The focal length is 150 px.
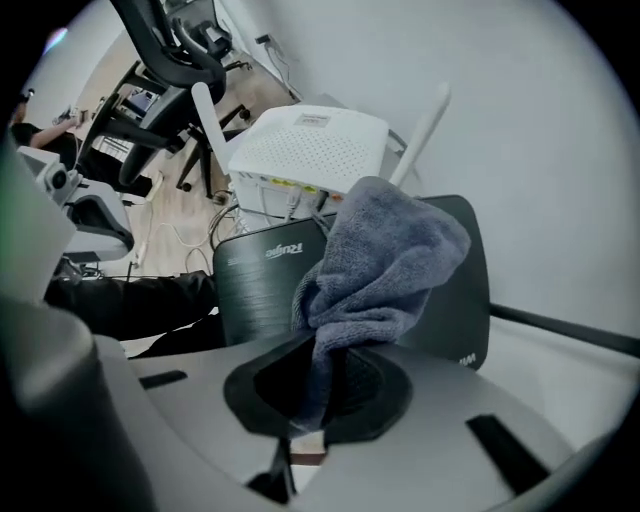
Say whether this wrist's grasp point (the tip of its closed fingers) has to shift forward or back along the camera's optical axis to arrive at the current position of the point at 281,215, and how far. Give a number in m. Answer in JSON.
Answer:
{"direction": "forward", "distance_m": 0.064}

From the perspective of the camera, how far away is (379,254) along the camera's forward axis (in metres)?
0.095

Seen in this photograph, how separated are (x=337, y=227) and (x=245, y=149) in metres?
0.162

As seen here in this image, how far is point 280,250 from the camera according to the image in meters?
0.119

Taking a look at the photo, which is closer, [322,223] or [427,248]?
[427,248]

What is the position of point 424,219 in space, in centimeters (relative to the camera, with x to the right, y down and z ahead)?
(7.0, -2.5, 9.0)

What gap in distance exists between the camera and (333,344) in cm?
8.2

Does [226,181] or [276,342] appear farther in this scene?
[226,181]

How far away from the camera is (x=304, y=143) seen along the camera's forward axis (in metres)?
0.140

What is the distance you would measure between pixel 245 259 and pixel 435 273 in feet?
0.479

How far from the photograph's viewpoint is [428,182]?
17.5 centimetres

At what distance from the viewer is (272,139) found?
0.147 m

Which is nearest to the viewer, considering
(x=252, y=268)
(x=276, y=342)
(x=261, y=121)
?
(x=276, y=342)

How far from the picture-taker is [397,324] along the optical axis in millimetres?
82

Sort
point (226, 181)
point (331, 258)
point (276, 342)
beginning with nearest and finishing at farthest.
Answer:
1. point (276, 342)
2. point (331, 258)
3. point (226, 181)

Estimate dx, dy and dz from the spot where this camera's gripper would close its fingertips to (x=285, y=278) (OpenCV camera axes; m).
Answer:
(-0.022, -0.036, 0.008)

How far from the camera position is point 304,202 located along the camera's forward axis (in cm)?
15.4

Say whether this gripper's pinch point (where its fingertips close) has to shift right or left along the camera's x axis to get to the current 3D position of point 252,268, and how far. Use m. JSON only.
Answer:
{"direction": "left", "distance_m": 0.052}

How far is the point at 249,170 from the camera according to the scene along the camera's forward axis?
15.0 centimetres

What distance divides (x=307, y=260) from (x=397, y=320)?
7.5cm

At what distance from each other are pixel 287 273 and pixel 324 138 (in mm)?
144

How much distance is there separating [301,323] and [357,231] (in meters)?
0.079

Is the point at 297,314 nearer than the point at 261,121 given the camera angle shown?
Yes

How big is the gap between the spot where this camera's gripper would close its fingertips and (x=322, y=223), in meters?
0.079

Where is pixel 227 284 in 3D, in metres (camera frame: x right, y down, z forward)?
(-0.085, 0.026, 0.122)

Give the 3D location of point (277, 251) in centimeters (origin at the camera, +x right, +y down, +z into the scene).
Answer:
(-3.6, -0.4, 11.9)
